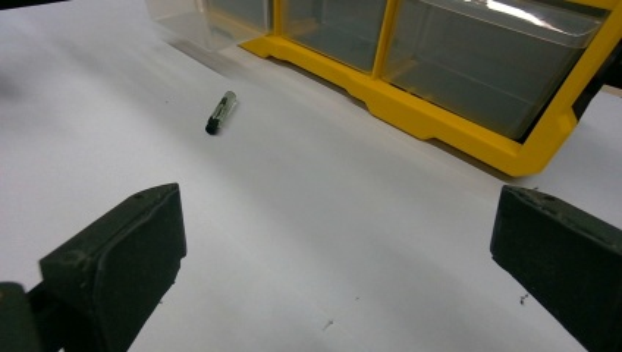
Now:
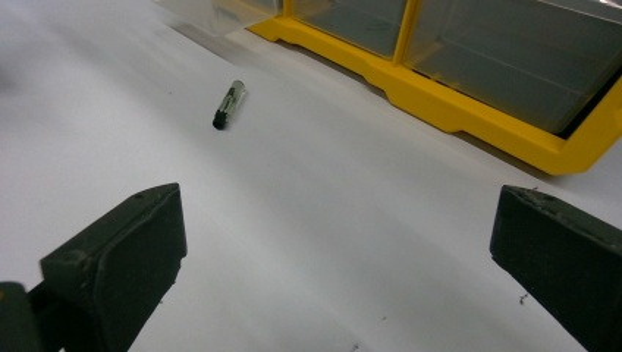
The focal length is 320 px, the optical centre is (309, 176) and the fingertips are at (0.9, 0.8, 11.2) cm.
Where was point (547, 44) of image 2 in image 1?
[504, 62]
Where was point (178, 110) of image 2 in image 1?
[173, 117]
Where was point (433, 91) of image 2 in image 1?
[408, 102]
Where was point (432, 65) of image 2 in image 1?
[408, 79]
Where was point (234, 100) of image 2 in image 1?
[226, 108]
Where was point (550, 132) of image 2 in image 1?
[510, 138]
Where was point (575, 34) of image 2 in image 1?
[525, 53]
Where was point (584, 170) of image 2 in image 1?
[539, 171]
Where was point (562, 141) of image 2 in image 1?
[519, 145]
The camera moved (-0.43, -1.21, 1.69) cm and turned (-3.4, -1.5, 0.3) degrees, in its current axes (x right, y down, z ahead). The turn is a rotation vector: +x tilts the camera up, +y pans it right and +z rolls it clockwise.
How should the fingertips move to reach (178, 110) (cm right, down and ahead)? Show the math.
In image 1: (173, 117)
Lens distortion: small, but there's too little parallax to triangulate reliably
Depth by eye ≈ 23.5 cm
Right of the camera = (x - centre x) · depth / focal length = (178 - 309) · 23.5 / 320 = -9.6 cm
Down from the camera = (y - centre y) · depth / focal length = (110 - 176) · 23.5 / 320 = -4.8 cm
From the fingertips = (right, down, depth) - fingertips = (-9.6, -4.8, 23.5) - (0.9, 0.8, 11.2) = (-10.5, -5.6, 12.3) cm
Between the fingers? no
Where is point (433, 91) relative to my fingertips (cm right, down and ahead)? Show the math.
In image 1: (408, 102)
Lens distortion: small
Corrected for the turn = (408, 102) rotated by (3.4, 1.5, -0.3) degrees = (418, 80)
Parallax in x = 418 - 433 = -15 px
Pixels from centre = 418 - 309 = 109 px
Depth = (focal length · move right - pixels from centre · move ahead) / parallax = (320 · (-0.43) - 109 · 1.69) / (-15) = (-137.6 - 184.21) / (-15) = -321.81 / (-15) = 21.5 cm
Right of the camera = (x - centre x) · depth / focal length = (433 - 309) · 21.5 / 320 = 8.3 cm
Down from the camera = (y - centre y) · depth / focal length = (91 - 176) · 21.5 / 320 = -5.7 cm
From the fingertips = (right, down, depth) - fingertips = (8.3, -5.7, 21.5) - (0.9, 0.8, 11.2) = (7.4, -6.5, 10.3) cm
Between the fingers? no
